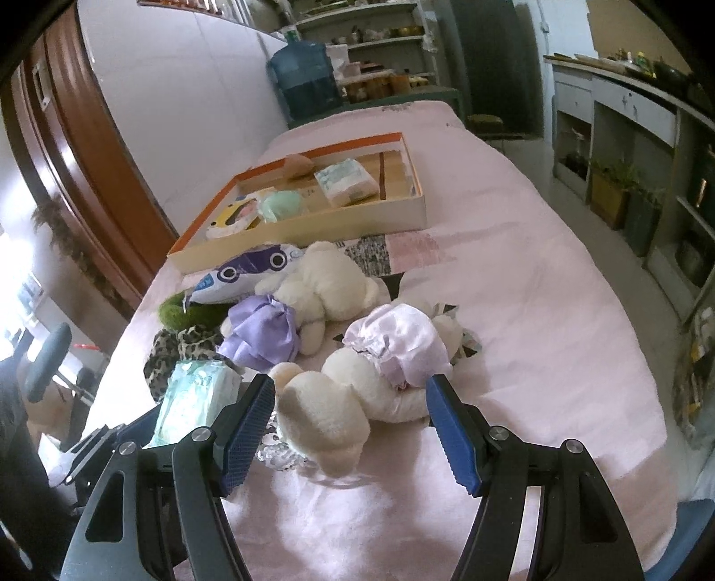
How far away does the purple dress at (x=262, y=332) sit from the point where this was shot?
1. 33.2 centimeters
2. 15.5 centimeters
2

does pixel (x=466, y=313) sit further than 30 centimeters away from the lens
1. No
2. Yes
1

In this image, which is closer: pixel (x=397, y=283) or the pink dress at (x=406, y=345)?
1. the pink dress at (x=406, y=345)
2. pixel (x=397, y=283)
1

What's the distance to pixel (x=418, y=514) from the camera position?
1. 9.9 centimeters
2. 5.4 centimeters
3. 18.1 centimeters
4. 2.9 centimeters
1

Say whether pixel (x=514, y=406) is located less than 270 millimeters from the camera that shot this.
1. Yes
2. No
1

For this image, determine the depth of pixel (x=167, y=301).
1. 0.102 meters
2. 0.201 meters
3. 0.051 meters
2

